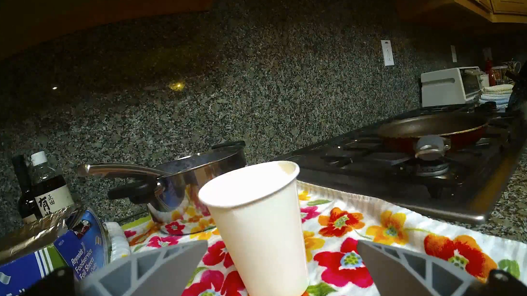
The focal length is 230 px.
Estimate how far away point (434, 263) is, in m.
0.07
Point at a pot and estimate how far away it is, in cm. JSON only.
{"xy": [425, 137], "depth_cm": 31.4}
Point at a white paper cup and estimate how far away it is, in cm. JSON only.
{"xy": [252, 202], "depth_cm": 14.9}
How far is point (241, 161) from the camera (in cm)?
40.5
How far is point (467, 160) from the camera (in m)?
0.32
